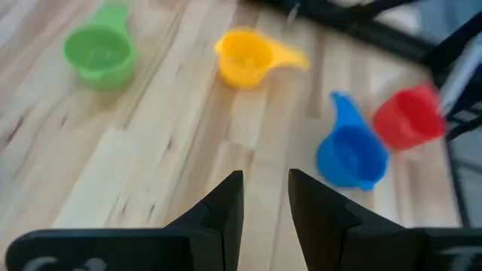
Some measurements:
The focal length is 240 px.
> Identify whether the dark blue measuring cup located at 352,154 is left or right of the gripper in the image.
Right.
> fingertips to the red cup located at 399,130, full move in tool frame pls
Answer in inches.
8.3 in right, 2.0 in down, 9.1 in forward.
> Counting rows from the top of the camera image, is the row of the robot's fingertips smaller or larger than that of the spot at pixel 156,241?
Smaller.
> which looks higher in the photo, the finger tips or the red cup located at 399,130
The red cup located at 399,130.
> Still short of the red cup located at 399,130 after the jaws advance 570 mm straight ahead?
No.
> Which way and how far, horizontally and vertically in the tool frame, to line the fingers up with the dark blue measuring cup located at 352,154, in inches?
5.5 in right, 3.2 in down.
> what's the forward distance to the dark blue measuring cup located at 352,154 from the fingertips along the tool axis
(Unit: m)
0.211 m.
